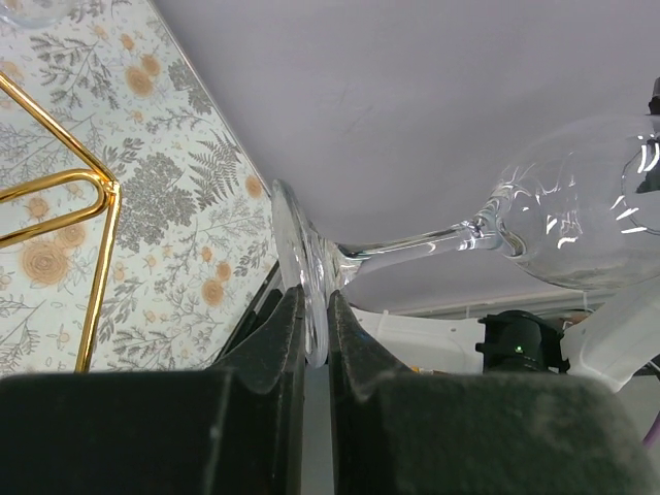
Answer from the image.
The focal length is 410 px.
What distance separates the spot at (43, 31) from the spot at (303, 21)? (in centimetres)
32.3 cm
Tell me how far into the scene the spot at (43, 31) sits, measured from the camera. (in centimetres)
44.5 cm
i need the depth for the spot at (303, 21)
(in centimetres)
57.4 cm
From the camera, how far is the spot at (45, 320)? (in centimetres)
38.9 cm
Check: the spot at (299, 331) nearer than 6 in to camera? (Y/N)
Y
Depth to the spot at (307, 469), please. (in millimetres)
661 mm
